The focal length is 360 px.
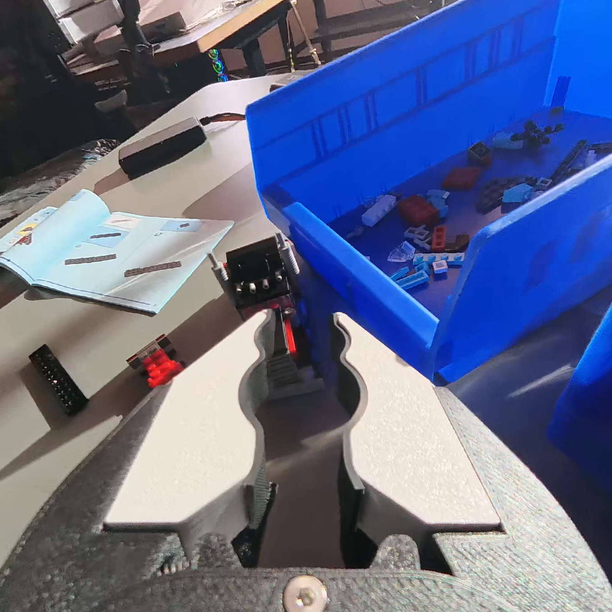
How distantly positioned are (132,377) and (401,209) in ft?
0.78

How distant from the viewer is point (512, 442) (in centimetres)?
15.9

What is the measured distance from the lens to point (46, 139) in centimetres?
125.6

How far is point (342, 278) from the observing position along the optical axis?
0.20m

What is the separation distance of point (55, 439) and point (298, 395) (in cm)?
16.9

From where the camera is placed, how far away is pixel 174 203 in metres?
0.45

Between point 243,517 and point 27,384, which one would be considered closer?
point 243,517

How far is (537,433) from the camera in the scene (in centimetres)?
15.9

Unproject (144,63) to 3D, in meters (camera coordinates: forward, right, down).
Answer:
(1.236, -0.502, -0.740)

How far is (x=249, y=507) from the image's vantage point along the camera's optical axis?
0.226ft

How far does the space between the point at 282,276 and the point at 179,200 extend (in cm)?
29.4

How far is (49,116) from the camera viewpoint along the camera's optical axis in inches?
48.98

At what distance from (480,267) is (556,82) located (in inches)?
12.97

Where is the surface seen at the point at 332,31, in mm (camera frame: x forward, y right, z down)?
(3073, 208, -2066)

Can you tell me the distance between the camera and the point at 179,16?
1.36 m

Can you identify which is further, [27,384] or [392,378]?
[27,384]

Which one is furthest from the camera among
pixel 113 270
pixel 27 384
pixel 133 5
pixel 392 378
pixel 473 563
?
pixel 133 5

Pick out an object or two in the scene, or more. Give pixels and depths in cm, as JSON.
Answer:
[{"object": "long black plate", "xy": [57, 378], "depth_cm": 27.0}, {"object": "red assembly", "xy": [155, 362], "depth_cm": 24.4}, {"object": "truck", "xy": [262, 278], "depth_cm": 21.0}, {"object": "booklet", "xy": [109, 255], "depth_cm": 39.3}, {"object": "blue bin", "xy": [365, 152], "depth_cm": 30.9}]
